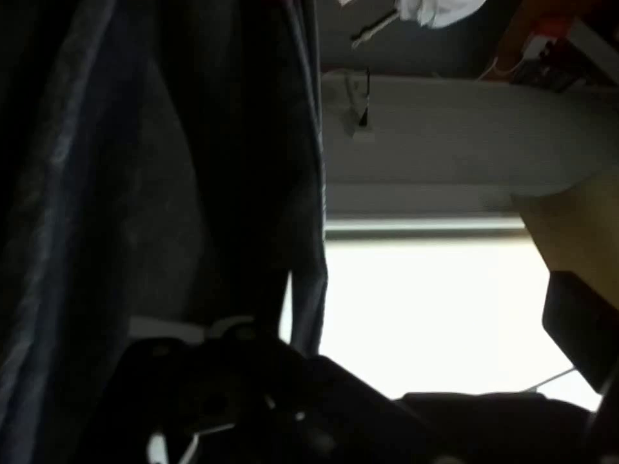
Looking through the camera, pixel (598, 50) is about 5.5 feet away.
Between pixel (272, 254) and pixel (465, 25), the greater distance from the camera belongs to pixel (465, 25).
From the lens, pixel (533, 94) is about 6.4 feet away.
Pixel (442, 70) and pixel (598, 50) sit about 2.7 feet from each other.
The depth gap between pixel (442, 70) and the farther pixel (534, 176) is 1.1 feet.
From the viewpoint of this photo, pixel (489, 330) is 4.3 feet away.
